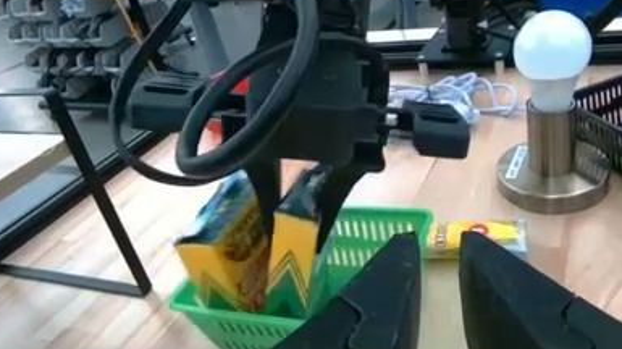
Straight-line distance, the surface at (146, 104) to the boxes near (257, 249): 12 centimeters.
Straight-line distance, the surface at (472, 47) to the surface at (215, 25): 262 centimeters.
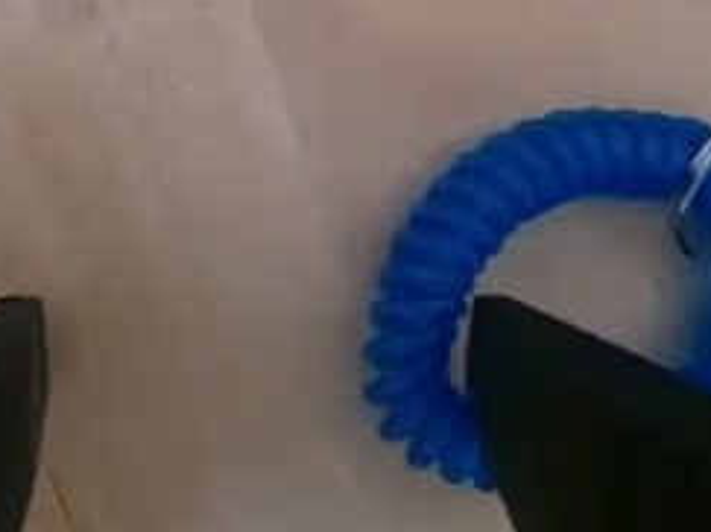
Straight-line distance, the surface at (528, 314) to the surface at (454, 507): 3 centimeters.
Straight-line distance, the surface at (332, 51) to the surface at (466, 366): 4 centimeters.
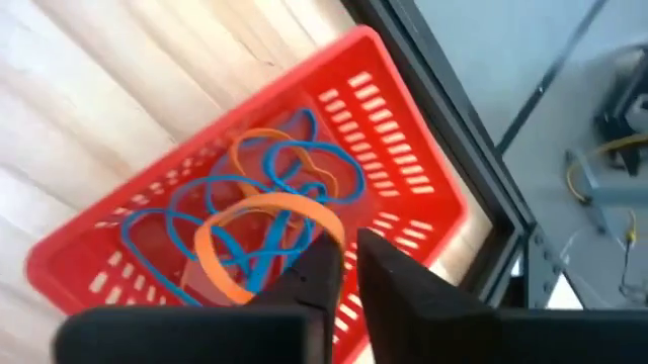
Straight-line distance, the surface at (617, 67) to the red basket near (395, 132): 297 centimeters.
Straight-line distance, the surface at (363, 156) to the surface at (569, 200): 226 centimeters.
